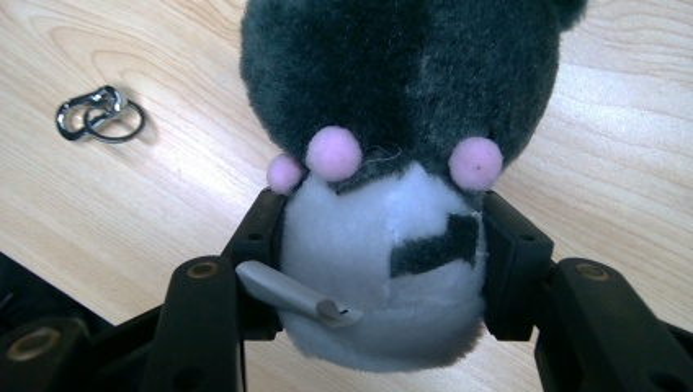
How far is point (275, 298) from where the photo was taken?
0.07m

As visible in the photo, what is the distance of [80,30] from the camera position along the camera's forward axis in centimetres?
20.4

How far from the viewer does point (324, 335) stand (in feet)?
0.26

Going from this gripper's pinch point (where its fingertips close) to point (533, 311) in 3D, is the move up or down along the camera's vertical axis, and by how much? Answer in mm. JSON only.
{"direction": "down", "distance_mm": 17}

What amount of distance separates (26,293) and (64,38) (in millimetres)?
213

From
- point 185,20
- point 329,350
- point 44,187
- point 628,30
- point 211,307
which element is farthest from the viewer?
point 44,187

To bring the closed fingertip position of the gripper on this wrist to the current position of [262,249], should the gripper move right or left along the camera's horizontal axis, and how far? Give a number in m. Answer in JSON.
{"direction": "left", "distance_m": 0.027}

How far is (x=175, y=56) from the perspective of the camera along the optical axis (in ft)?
0.65

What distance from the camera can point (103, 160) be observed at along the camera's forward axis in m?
0.21

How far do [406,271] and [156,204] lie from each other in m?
0.18

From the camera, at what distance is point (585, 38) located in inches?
6.67

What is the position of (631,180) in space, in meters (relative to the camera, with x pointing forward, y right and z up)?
(0.172, 0.140, 0.008)

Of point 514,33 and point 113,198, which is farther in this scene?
point 113,198

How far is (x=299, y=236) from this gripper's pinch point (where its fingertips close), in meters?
0.03

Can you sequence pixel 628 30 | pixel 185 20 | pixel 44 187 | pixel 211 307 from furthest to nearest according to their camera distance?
pixel 44 187 > pixel 185 20 > pixel 628 30 > pixel 211 307

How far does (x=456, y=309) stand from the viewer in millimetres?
79

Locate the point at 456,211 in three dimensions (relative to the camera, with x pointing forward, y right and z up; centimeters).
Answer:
(7.9, 2.5, -0.3)

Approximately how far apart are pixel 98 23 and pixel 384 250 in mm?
227

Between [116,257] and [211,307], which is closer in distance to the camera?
[211,307]

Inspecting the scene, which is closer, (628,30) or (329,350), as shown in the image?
(329,350)

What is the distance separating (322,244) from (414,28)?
4.8 cm

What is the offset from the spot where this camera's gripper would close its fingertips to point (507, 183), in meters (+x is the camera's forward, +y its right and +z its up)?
(0.067, 0.073, 0.015)

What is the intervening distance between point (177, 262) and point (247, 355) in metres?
0.07

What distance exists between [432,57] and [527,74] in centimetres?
2.0

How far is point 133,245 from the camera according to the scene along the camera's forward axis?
8.30 inches

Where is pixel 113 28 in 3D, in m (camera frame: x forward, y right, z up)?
(0.202, -0.133, 0.097)

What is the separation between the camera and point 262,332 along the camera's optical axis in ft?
0.27
